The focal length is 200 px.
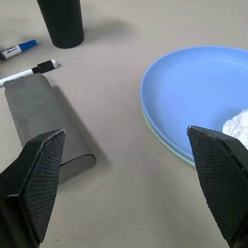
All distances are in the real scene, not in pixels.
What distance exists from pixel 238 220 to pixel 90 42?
37.8cm

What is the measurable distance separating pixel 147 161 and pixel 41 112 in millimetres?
133

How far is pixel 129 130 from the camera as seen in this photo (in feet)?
0.81

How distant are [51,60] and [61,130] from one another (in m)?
0.27

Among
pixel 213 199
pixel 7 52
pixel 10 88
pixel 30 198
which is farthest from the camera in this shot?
pixel 7 52

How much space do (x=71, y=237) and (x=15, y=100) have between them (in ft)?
0.56

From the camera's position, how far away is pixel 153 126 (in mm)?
212

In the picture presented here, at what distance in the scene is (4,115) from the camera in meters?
0.27

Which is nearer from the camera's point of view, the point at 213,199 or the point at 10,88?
the point at 213,199

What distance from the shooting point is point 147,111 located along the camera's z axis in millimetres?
223

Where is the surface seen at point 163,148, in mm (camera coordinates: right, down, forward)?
(43, 27, 228)

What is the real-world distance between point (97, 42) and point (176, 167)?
0.914 ft

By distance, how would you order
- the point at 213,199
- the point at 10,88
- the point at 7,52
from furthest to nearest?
the point at 7,52 → the point at 10,88 → the point at 213,199

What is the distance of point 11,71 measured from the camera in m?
0.33

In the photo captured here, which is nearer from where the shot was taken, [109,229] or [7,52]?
[109,229]

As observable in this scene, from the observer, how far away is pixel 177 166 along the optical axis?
213 millimetres

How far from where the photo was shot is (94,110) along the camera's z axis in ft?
0.89

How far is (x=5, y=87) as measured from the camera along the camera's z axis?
26.5 cm

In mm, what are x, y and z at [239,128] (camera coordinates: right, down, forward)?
(114, 5, 209)

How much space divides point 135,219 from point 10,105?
0.644 feet

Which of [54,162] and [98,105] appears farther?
[98,105]

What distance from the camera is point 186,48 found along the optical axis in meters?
0.31

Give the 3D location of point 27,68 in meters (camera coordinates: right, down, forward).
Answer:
(-0.164, -0.096, 0.334)
